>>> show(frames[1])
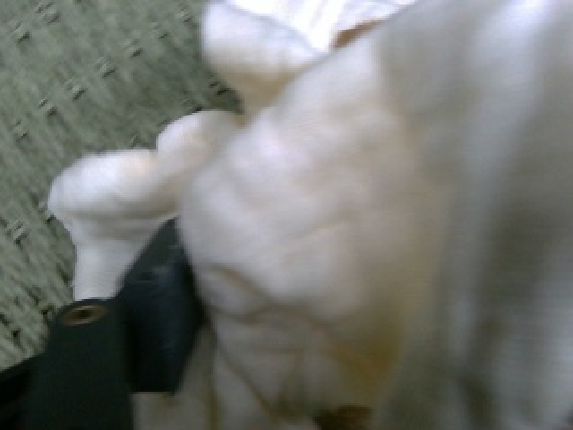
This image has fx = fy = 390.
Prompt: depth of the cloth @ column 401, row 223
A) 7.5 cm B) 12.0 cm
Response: A

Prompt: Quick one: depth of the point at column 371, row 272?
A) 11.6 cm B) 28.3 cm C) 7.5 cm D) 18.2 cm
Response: C

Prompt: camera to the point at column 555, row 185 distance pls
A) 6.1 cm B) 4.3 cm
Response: A

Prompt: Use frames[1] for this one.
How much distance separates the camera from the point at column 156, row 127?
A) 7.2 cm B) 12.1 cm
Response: B

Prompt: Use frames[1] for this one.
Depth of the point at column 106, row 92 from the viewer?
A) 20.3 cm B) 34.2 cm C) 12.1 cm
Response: C

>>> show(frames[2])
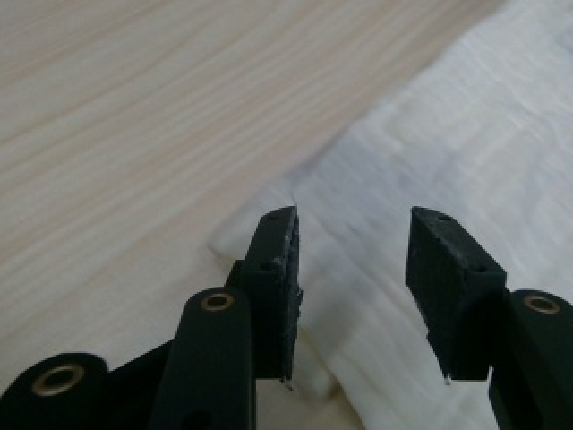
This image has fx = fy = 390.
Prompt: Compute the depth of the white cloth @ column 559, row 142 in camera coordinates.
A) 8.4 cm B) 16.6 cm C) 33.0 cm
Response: B

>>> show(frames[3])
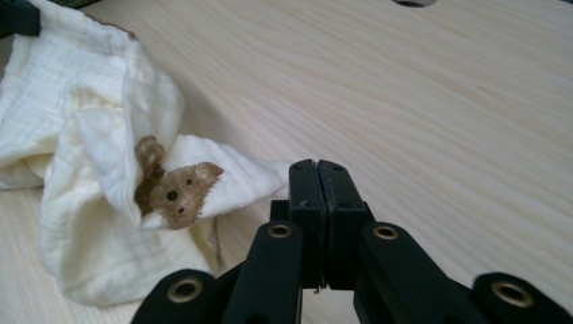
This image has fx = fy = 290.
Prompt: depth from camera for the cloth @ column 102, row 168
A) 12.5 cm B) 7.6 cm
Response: A

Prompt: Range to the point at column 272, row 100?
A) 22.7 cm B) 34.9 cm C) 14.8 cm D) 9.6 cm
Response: A

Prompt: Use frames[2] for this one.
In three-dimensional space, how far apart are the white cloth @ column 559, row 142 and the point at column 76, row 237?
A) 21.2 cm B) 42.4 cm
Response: A

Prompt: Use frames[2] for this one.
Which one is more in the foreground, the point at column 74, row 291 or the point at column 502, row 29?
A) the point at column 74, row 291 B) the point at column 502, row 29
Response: A

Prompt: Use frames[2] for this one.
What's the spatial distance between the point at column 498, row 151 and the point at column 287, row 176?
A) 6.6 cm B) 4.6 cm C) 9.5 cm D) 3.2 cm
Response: C

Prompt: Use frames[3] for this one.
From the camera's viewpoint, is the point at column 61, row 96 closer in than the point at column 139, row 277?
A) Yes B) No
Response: B

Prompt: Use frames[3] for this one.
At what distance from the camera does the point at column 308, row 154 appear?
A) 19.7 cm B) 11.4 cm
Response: A

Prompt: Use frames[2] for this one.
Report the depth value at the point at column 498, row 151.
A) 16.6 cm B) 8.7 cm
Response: A

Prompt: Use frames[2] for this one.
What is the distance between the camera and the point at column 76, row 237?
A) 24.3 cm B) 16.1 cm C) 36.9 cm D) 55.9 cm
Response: B

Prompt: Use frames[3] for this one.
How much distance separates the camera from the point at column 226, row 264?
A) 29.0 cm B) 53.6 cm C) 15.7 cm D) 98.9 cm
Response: C

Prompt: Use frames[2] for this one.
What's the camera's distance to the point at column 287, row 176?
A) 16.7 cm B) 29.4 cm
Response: A

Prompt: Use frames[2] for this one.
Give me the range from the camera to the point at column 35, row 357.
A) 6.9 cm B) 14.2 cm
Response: B

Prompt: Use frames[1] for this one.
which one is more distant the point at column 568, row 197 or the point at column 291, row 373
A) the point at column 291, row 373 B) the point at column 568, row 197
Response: A

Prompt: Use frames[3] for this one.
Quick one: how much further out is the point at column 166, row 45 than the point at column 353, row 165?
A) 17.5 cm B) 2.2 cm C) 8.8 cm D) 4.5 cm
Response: C

